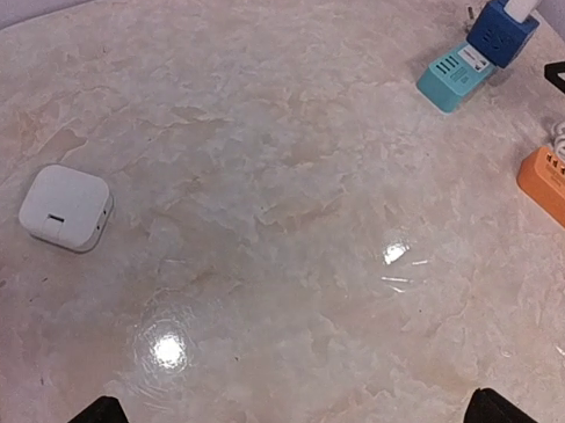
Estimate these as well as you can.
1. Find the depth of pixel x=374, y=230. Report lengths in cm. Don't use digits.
Thirty-three centimetres.
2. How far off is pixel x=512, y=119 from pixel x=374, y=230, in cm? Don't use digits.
Twenty-six centimetres.
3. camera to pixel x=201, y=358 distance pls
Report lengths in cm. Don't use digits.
Twenty-six centimetres.
